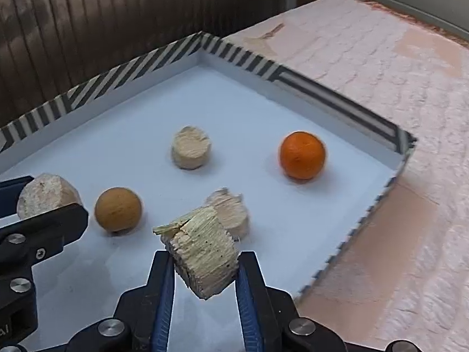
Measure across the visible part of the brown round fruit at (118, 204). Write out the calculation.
Physical span ≈ 2.6 cm
Edges: (118, 187), (118, 232)
Span in pixels = 232 - 187 = 45 px
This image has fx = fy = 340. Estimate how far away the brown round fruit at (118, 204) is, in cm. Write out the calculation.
Distance from the camera = focal length * physical span / span in pixels = 340 * 2.6 / 45 = 19.6 cm
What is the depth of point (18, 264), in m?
0.107
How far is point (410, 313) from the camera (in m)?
0.153
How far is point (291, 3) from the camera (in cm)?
66.7
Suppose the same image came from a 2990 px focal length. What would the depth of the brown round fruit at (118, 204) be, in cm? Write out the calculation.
Distance from the camera = focal length * physical span / span in pixels = 2990 * 2.6 / 45 = 172.8 cm
